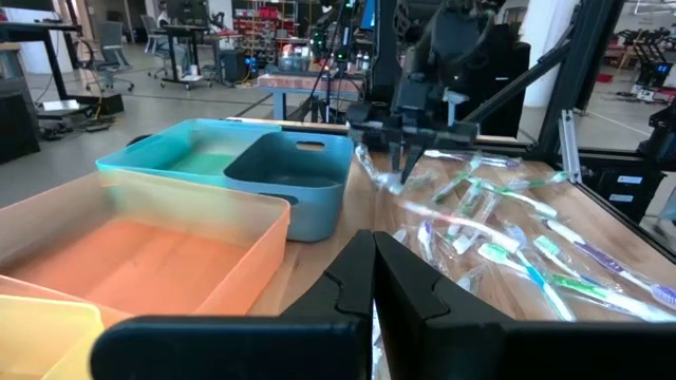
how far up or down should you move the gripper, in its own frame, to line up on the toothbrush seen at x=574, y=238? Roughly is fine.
Move 15 cm down.

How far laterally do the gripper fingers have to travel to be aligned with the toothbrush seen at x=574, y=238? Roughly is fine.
Looks like 29 cm to the right.

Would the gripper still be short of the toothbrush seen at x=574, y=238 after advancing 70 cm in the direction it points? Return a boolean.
false

